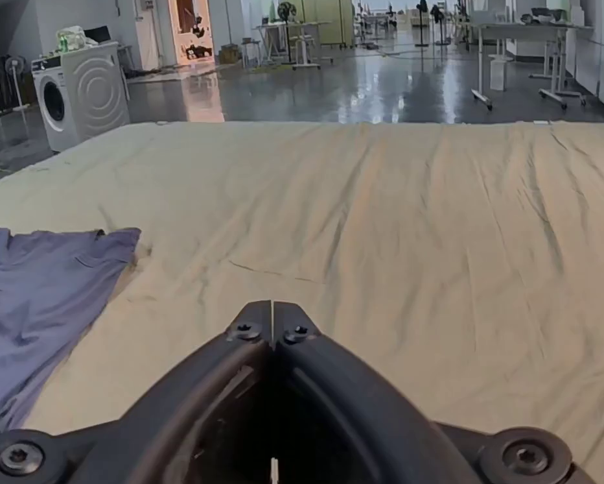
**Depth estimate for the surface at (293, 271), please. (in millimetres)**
542 millimetres.

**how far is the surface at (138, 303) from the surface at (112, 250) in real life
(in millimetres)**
136 millimetres.

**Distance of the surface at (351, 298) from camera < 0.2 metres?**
No.

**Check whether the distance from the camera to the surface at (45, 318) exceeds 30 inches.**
No.

